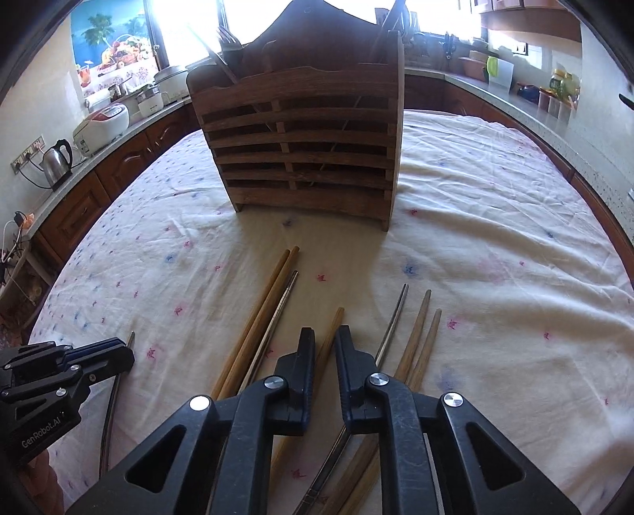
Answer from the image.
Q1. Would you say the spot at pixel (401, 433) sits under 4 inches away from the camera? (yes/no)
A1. yes

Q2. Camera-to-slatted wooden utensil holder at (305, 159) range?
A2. 5.9 inches

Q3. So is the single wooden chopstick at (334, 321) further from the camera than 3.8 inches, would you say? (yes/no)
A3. yes

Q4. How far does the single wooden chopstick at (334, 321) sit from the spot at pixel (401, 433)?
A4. 3.3 inches

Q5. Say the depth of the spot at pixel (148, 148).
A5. 34.9 inches

